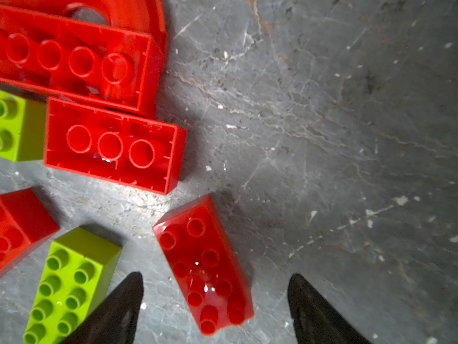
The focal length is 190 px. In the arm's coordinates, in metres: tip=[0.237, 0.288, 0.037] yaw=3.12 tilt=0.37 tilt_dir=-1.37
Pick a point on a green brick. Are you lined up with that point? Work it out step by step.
Green brick: at (82, 259)
Spot straight below the gripper: (214, 276)
Offset right in the picture ~ -0.073 m
Offset up in the picture ~ 0.004 m
Picture right, in the arm's axes = (cos(yaw), sin(yaw)) = (cos(3.12), sin(3.12)) = (-1.000, 0.022)
Picture up, in the arm's axes = (-sin(yaw), cos(yaw)) = (-0.022, -1.000)
Move = offset right * picture right + offset up * picture up = -0.073 * (-1.000, 0.022) + 0.004 * (-0.022, -1.000) = (0.073, -0.006) m
New position = tip + move = (0.237, 0.288) + (0.073, -0.006) = (0.310, 0.282) m
Distance to move = sqrt(0.073**2 + (-0.006)**2) = 0.073 m
Lined up (within 0.02 m)? 0.073 >= 0.02, so no
